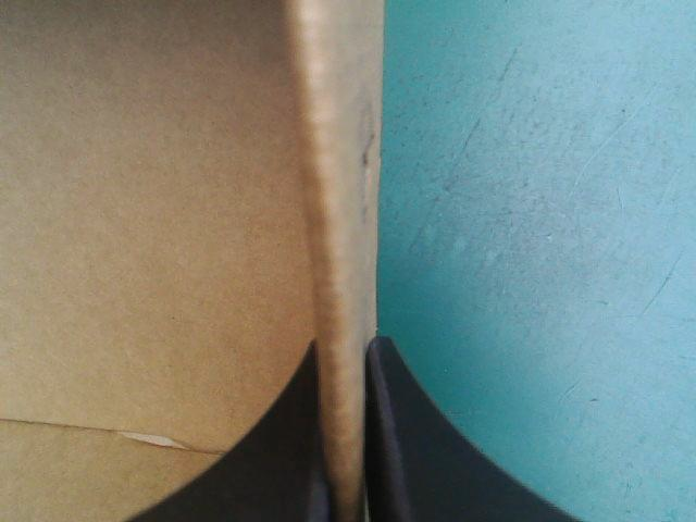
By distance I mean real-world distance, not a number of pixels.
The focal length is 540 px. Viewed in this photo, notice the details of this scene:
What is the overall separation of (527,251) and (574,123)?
8.9 centimetres

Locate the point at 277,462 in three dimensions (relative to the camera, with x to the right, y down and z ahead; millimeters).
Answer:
(-9, 30, 72)

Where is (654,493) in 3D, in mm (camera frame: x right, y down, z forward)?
(166, 139, 292)

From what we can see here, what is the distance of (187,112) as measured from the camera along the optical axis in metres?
0.163

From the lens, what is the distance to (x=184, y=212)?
0.172 meters

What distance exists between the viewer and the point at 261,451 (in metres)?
0.075

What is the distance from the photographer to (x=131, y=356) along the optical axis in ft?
0.626

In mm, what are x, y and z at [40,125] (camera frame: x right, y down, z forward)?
(-96, -35, 170)

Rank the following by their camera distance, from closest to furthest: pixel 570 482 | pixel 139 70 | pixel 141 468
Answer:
pixel 139 70, pixel 141 468, pixel 570 482

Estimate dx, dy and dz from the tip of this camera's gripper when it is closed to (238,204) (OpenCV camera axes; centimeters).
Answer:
(-3.5, -4.2, 4.7)

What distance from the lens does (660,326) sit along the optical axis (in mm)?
309

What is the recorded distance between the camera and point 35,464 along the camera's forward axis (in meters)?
0.202

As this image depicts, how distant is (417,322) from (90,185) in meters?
0.226

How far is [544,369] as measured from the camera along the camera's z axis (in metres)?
0.320

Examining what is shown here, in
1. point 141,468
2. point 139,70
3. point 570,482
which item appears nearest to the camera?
point 139,70

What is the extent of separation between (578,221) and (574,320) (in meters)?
0.061

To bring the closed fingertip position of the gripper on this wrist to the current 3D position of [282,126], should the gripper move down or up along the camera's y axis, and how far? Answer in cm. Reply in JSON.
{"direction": "up", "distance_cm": 6.5}

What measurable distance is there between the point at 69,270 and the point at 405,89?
0.879 ft

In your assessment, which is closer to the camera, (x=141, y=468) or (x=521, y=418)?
(x=141, y=468)

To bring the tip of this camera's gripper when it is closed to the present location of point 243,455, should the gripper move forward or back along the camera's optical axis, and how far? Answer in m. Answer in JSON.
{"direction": "back", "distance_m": 0.048}

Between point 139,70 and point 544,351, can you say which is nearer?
point 139,70

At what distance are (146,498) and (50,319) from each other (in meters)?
0.072

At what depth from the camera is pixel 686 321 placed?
306mm

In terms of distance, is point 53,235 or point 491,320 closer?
point 53,235

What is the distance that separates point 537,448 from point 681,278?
12.8cm

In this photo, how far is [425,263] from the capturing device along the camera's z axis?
13.87 inches

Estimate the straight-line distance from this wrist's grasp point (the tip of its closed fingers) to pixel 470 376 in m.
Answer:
0.227
